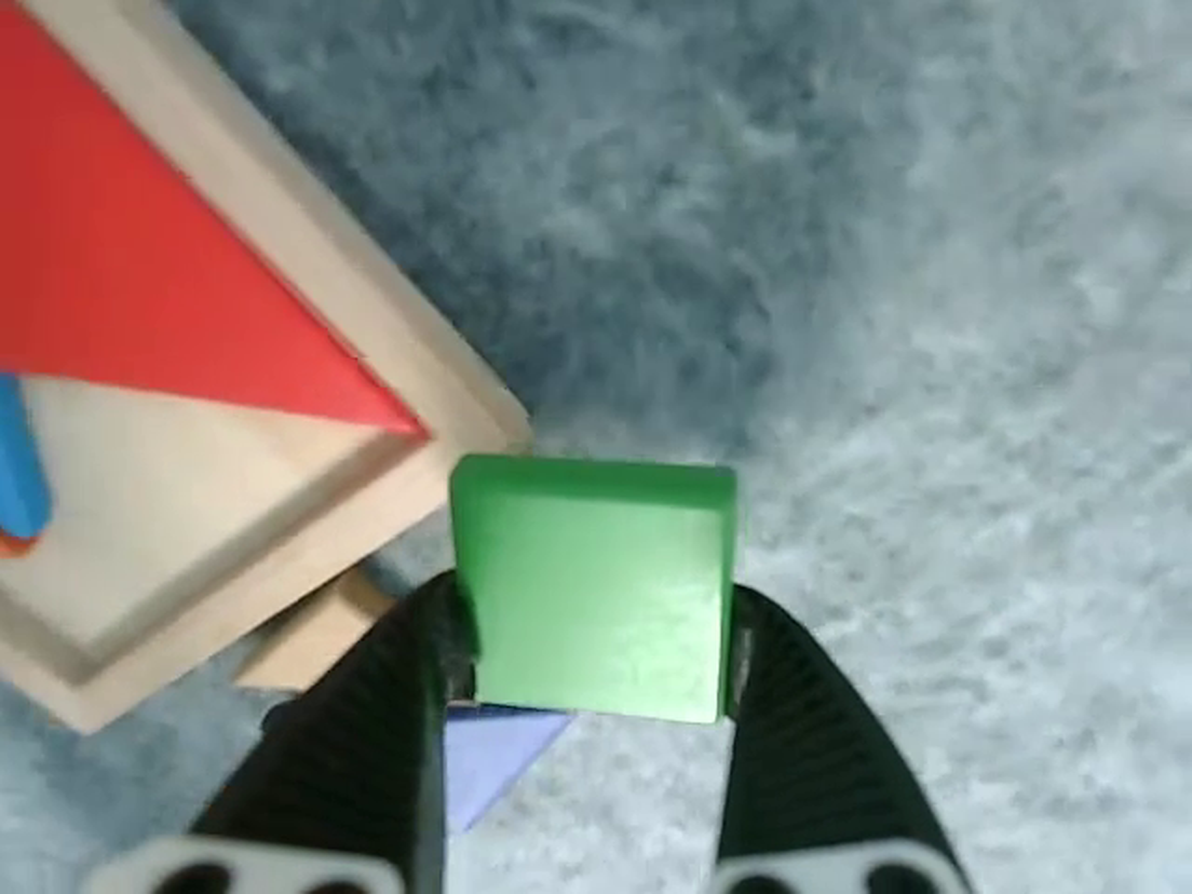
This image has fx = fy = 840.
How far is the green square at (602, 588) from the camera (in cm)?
11.0
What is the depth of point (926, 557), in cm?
13.8
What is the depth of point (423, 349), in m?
0.119
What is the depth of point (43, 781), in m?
0.195
